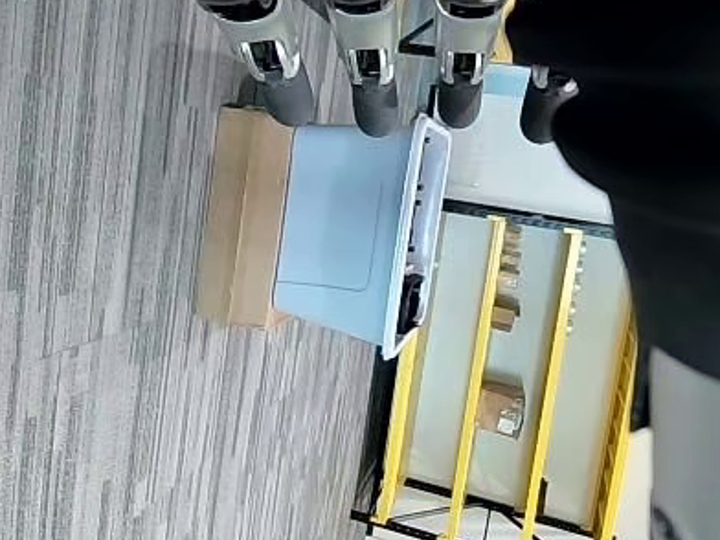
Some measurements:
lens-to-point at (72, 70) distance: 766 mm
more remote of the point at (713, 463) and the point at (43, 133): the point at (43, 133)
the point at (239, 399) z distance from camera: 1411 mm
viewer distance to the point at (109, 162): 859 mm
